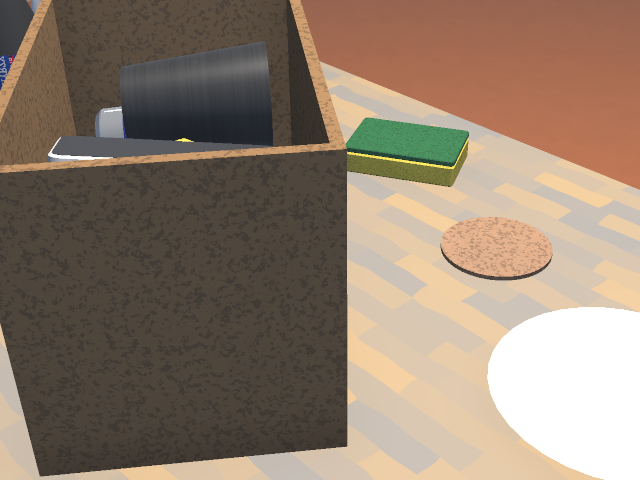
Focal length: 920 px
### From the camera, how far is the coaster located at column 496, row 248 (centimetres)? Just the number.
79.8

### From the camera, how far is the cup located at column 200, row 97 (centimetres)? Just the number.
62.6

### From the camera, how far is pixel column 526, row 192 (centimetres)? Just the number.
88.8

